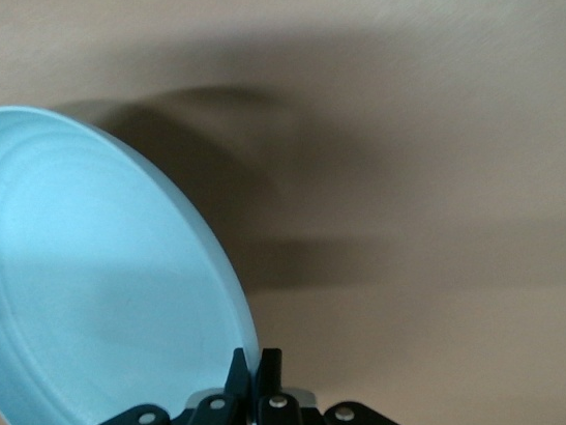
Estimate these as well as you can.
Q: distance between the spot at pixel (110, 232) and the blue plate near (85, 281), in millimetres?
Approx. 40mm.
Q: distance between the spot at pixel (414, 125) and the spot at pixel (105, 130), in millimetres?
Approx. 162mm.
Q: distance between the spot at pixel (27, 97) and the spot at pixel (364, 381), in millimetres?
Approx. 261mm.
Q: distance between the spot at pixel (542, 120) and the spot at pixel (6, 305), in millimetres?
Approx. 294mm.
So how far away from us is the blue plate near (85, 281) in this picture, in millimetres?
Approx. 212mm.
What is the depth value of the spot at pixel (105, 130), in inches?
Approx. 8.6in.
